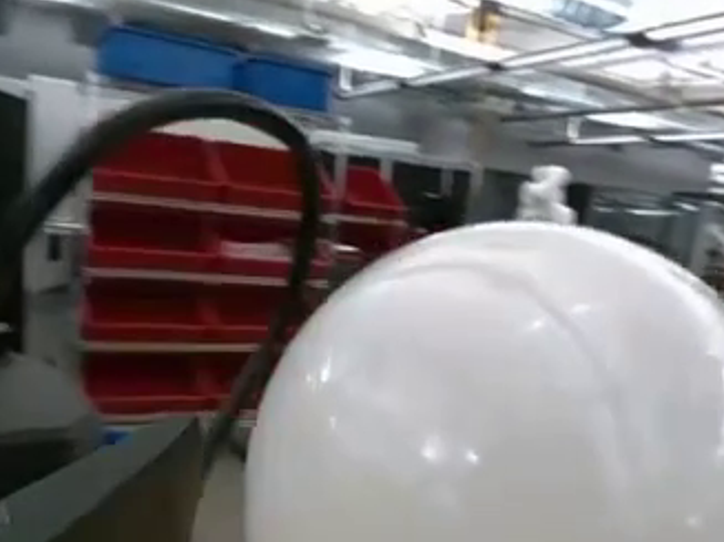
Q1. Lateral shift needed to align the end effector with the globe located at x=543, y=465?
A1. Should be 0.007 m to the right.

